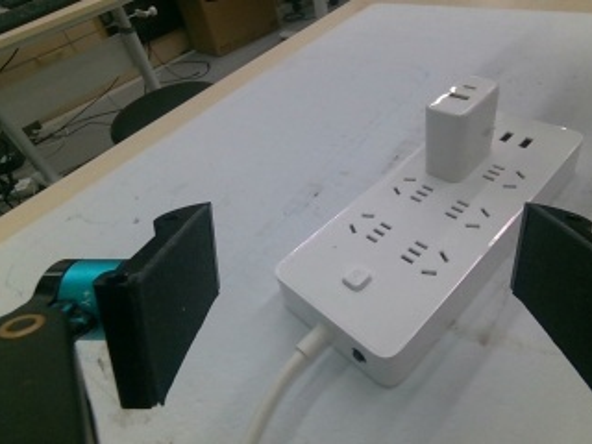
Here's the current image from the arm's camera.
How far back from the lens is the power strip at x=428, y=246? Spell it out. Twenty-two centimetres.
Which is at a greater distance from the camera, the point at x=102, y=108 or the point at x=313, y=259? The point at x=102, y=108.
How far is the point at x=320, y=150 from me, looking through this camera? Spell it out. Thirty-six centimetres.
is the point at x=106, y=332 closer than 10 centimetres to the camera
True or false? True.
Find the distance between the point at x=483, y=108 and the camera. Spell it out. Twenty-three centimetres.
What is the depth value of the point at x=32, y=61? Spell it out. One hundred eighty-nine centimetres.
